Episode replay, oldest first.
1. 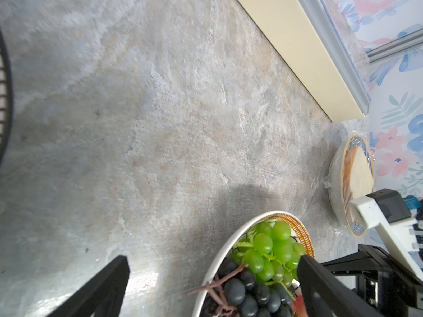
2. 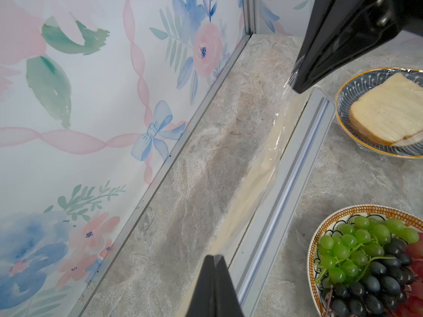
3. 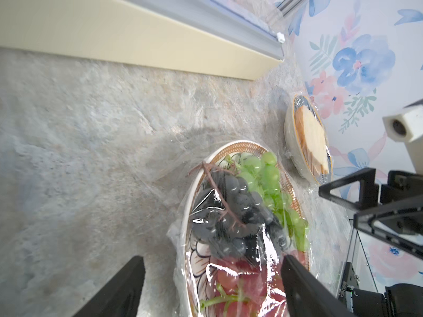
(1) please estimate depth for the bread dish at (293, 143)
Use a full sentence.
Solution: Relative to the camera, the bread dish at (293, 143) sits at a depth of 12.9 inches.
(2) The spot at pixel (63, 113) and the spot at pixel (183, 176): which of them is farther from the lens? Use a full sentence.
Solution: Of the spot at pixel (63, 113) and the spot at pixel (183, 176), the one with the larger depth is the spot at pixel (183, 176).
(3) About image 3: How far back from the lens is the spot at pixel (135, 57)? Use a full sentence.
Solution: Along the camera's viewing axis, the spot at pixel (135, 57) is 6.1 inches out.
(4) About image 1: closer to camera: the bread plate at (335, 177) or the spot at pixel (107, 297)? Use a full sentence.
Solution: Of the bread plate at (335, 177) and the spot at pixel (107, 297), the camera is closer to the spot at pixel (107, 297).
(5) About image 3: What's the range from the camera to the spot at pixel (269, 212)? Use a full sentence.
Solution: The z-distance from the camera to the spot at pixel (269, 212) is 6.6 inches.
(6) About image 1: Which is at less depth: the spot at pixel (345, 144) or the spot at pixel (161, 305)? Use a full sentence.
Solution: Between the spot at pixel (345, 144) and the spot at pixel (161, 305), the one more in the foreground is the spot at pixel (161, 305).
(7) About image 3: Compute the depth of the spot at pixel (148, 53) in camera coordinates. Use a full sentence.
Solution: The distance from the camera to the spot at pixel (148, 53) comes out to 6.2 inches.
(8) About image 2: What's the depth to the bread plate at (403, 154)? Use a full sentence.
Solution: The camera sees the bread plate at (403, 154) at a depth of 11.9 inches.
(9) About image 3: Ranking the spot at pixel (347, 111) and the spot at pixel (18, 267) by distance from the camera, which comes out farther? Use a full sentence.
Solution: Between the spot at pixel (347, 111) and the spot at pixel (18, 267), the object deeper in the scene is the spot at pixel (347, 111).
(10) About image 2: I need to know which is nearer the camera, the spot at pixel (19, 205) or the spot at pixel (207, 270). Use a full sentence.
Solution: When the spot at pixel (19, 205) and the spot at pixel (207, 270) are compared by distance to the camera, the closer is the spot at pixel (207, 270).
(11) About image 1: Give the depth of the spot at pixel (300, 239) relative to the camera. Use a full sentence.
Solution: The depth of the spot at pixel (300, 239) is 9.4 inches.
